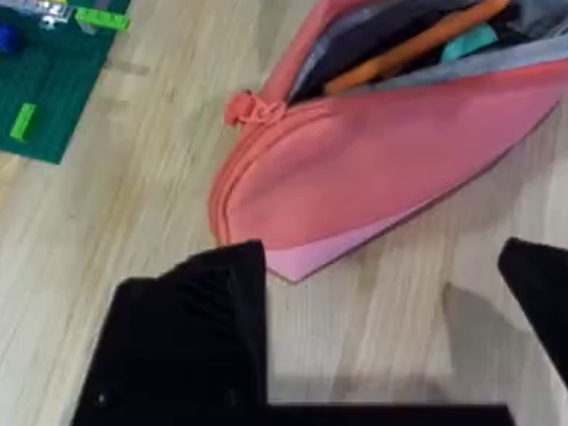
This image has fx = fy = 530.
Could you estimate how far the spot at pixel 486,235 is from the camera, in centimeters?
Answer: 30.3
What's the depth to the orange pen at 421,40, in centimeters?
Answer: 29.4
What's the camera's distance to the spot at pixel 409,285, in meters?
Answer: 0.296
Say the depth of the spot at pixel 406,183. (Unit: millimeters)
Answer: 267
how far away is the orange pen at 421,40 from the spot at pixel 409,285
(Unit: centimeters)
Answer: 13.4
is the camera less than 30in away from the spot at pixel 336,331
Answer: yes
